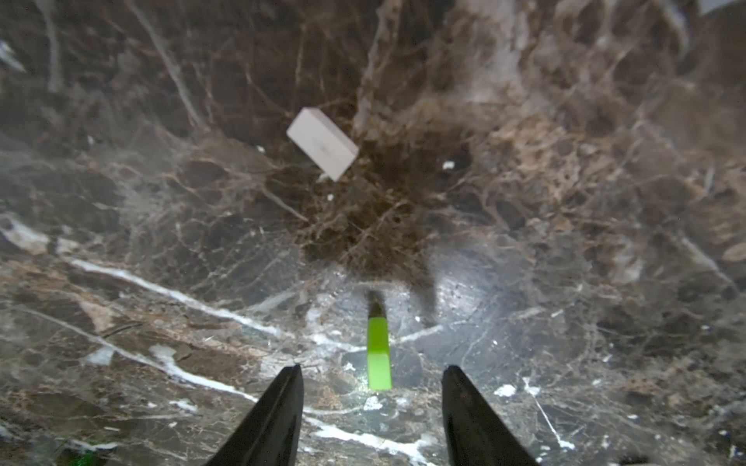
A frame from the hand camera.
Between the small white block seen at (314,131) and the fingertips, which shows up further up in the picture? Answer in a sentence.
The small white block seen at (314,131) is further up in the picture.
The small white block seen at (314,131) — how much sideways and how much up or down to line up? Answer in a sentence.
Aligning the claw with the small white block seen at (314,131) in the gripper frame takes 0.5 inches to the left and 3.2 inches up.
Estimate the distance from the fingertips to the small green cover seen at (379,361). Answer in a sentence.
The straight-line distance between the gripper tips and the small green cover seen at (379,361) is 0.4 inches.
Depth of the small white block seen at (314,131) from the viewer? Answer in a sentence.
The photo places the small white block seen at (314,131) at a depth of 2.5 inches.
